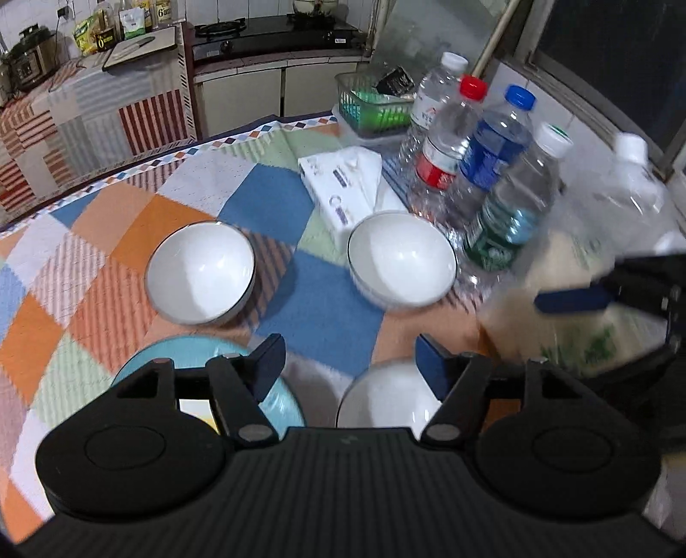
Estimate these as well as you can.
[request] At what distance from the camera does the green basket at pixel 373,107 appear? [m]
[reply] Maybe 0.404 m.
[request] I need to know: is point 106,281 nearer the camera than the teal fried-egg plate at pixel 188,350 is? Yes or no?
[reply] no
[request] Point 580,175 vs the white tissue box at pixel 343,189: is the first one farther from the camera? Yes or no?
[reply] no
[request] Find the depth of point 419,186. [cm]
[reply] 41.5 cm.
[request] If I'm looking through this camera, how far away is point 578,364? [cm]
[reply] That's 21.5 cm.
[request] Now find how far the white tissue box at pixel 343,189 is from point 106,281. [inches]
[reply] ~13.0 in
